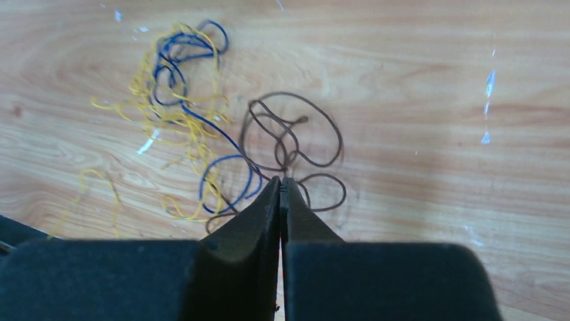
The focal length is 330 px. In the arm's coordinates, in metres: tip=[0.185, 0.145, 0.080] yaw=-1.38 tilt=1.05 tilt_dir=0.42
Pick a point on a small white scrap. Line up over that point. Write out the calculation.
Small white scrap: at (157, 131)
Going straight down, the gripper lands at: (333, 187)
Offset right in the image ≈ -0.157 m
Offset up in the image ≈ 0.049 m
Image right, in the arm's axes = (cos(yaw), sin(yaw)) = (cos(-1.38), sin(-1.38)) = (0.190, -0.982)
Image up, in the arm's axes = (-sin(yaw), cos(yaw)) = (0.982, 0.190)
Move = offset right × image right + offset up × image up = -0.157 × (0.190, -0.982) + 0.049 × (0.982, 0.190) = (0.018, 0.163) m
Goal = tip + move = (0.185, 0.145) + (0.018, 0.163) = (0.203, 0.308) m
Length of the move = √(0.018² + 0.163²) = 0.164 m
Lined up to begin with (within 0.02 m)? 0.164 ≥ 0.02, so no
